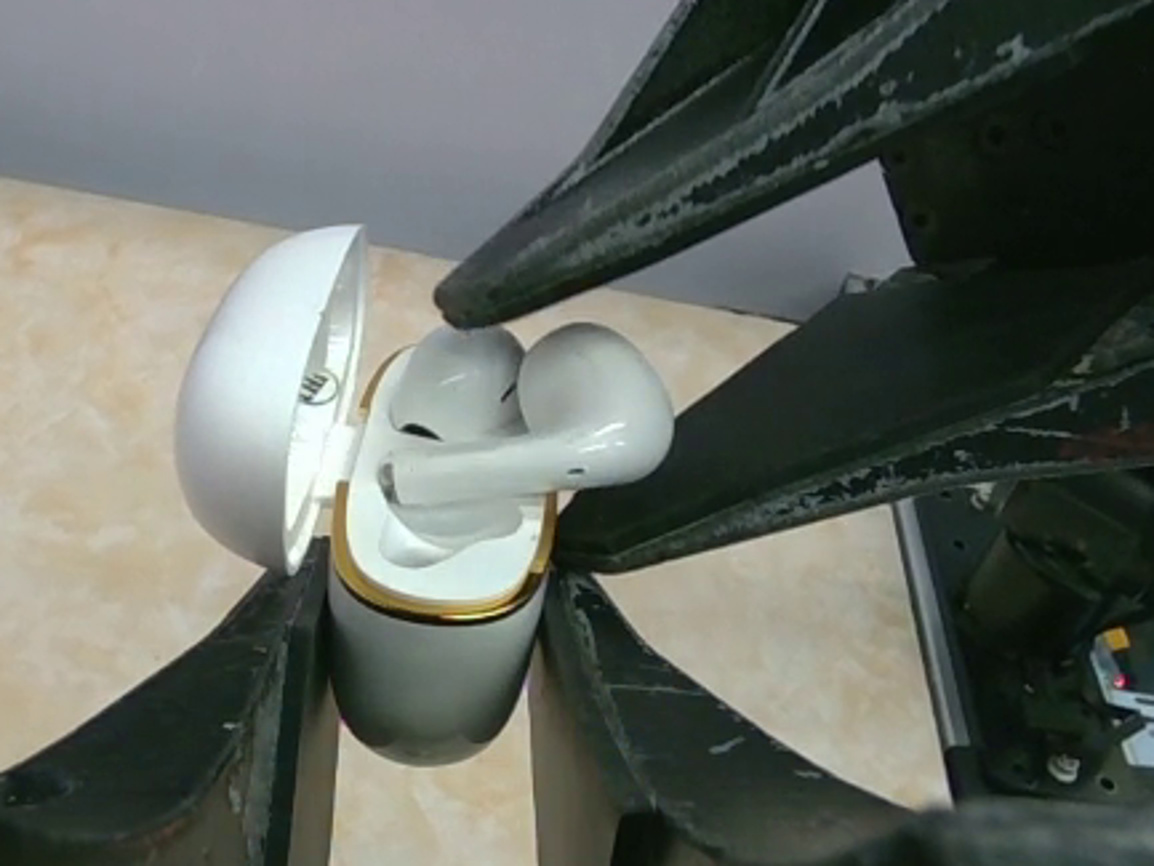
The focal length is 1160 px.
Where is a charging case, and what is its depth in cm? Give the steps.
Pixel: (289, 440)
Opposite edges: (225, 301), (516, 699)
Size in pixels = √((516 - 225)² + (699 - 301)²) = 493 px
True size ≈ 5.2 cm
Depth = focal length · true size / size in pixels = 1160 · 5.2 / 493 = 12.2 cm
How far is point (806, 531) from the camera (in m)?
0.638
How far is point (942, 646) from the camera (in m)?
0.581
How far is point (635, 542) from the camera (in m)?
0.126
